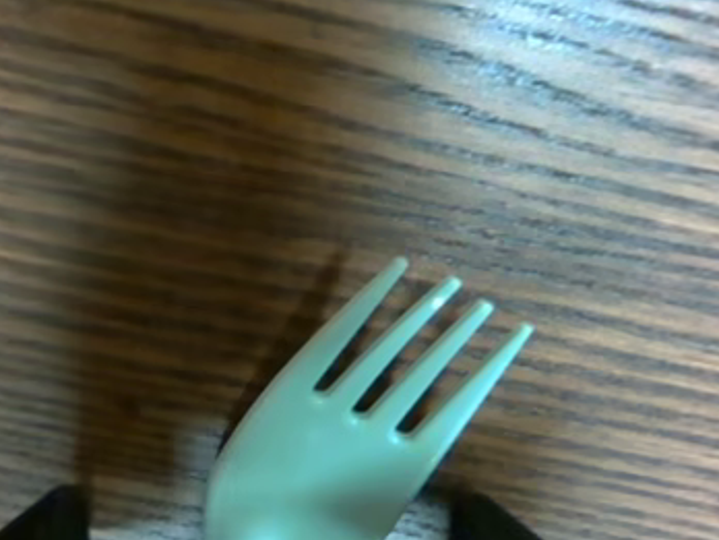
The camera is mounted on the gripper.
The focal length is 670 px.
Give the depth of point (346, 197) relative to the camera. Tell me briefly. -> In this image, the depth of point (346, 197) is roughly 8.5 centimetres.
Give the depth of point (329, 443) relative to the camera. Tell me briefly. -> In this image, the depth of point (329, 443) is roughly 8.6 centimetres.
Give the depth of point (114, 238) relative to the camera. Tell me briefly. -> In this image, the depth of point (114, 238) is roughly 8.4 centimetres.
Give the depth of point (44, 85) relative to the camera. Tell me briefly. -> In this image, the depth of point (44, 85) is roughly 7.9 centimetres.
